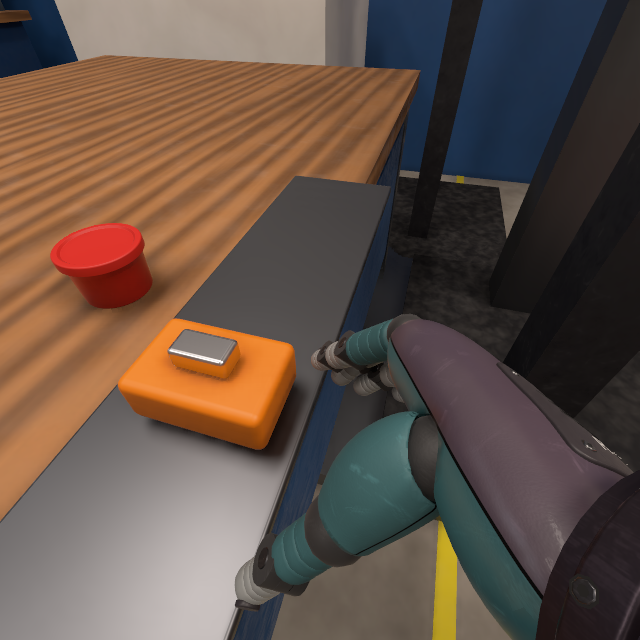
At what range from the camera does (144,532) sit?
18.1 centimetres

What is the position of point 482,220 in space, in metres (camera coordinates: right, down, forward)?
(0.911, -0.558, 1.965)

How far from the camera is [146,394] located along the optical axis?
0.636 feet

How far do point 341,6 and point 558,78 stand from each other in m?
1.450

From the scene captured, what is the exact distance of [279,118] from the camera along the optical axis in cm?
74.0

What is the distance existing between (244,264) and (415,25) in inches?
99.36

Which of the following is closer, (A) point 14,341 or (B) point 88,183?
(A) point 14,341

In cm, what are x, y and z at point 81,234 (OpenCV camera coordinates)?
(-21.6, -7.8, 31.8)

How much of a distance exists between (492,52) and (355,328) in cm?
217.0

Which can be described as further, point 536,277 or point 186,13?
point 186,13

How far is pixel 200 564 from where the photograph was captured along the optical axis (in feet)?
0.562

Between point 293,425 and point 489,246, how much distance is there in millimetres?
1836

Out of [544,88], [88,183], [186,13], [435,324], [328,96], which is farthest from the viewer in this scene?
[544,88]

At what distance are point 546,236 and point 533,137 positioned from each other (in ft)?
5.425

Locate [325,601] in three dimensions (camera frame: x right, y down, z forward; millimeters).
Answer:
(13, 672, 836)

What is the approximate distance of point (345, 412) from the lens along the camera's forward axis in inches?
43.59

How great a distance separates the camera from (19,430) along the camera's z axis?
0.234m

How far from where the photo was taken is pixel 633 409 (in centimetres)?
103.0

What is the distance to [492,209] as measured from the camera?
2.056 meters

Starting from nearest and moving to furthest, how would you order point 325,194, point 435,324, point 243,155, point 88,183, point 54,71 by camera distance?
point 435,324
point 325,194
point 88,183
point 243,155
point 54,71

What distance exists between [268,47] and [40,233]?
4.765ft

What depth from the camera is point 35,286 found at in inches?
13.48

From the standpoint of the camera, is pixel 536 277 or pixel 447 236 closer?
pixel 536 277
